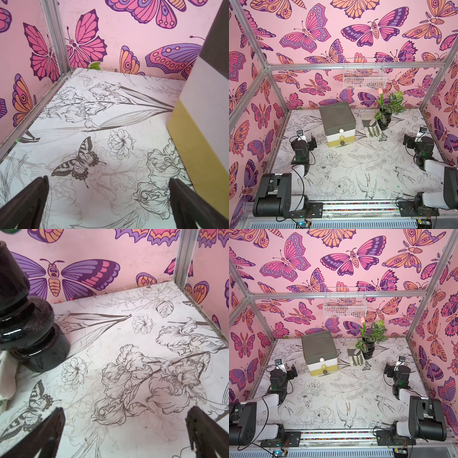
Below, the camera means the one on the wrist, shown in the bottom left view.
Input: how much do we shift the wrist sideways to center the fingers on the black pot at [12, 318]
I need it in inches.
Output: Around 6.5 inches left.
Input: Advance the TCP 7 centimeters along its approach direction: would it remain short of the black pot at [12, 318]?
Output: Yes.
